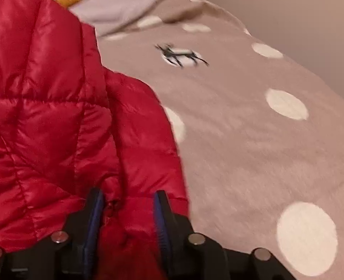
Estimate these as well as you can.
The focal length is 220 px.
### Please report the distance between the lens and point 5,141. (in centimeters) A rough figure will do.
9 centimeters

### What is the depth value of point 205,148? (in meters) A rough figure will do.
0.23 meters

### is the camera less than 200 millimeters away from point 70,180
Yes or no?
yes

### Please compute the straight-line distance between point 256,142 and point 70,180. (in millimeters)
197 millimeters

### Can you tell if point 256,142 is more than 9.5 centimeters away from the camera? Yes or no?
yes

